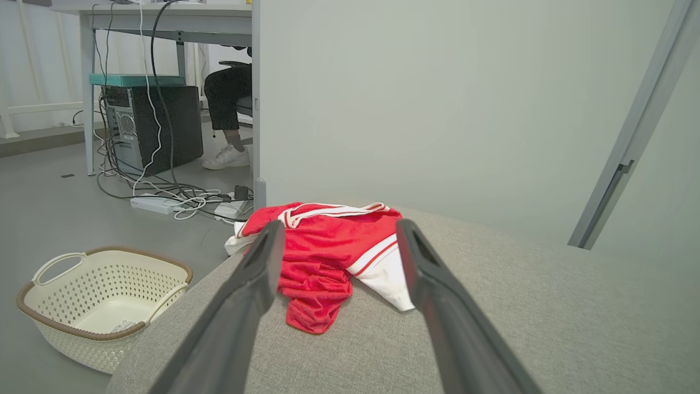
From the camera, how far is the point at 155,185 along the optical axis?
1379mm

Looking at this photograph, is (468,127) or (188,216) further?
(188,216)

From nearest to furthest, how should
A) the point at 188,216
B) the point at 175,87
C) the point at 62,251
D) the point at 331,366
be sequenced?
the point at 331,366
the point at 62,251
the point at 188,216
the point at 175,87

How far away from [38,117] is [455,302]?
93.14 inches

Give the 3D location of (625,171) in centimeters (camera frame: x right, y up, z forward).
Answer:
(66.6, 6.4, 66.0)

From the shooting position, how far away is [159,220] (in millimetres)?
1108

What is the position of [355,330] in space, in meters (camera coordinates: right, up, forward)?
(0.005, -0.127, 0.261)

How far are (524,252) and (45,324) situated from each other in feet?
2.56

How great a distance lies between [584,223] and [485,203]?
0.825 ft

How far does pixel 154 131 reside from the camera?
4.717 ft

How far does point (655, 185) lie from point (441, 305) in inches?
36.14

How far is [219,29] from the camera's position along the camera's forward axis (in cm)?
87.1

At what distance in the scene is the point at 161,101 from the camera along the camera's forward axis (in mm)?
1426

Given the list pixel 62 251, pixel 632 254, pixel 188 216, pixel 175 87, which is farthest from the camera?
pixel 175 87

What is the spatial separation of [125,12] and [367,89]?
36.53 inches

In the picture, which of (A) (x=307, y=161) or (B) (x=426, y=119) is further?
(A) (x=307, y=161)

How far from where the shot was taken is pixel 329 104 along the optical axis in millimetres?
806

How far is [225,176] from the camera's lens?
5.479 ft

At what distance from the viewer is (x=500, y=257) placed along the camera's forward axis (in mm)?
398

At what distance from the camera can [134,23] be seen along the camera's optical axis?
96.3cm

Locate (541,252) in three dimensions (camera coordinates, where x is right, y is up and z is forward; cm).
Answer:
(30.1, -8.7, 43.4)

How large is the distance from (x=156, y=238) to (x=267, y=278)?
3.775 ft

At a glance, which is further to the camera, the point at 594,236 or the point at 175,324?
the point at 594,236
